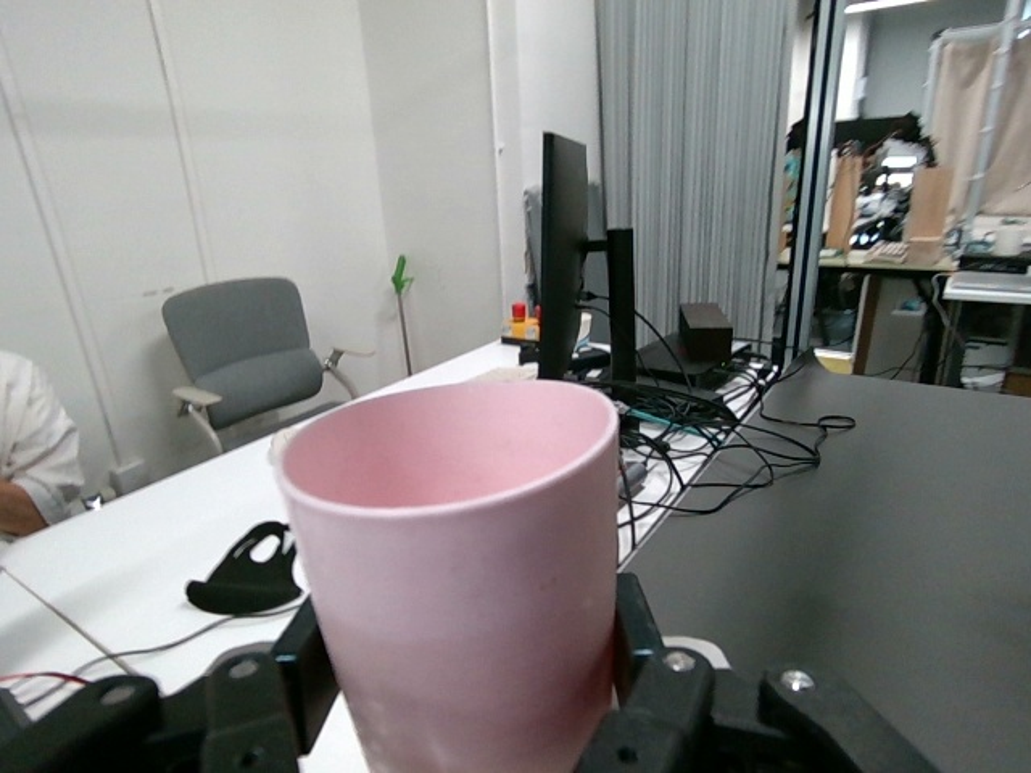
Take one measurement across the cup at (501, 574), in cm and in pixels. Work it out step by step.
Real size: about 5.8 cm
Edge pixels: (305, 574), (616, 574)
Size in pixels = 616 - 305 = 311 px
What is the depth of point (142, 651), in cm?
61.0
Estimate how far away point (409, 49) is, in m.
2.309
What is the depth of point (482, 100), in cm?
219.9
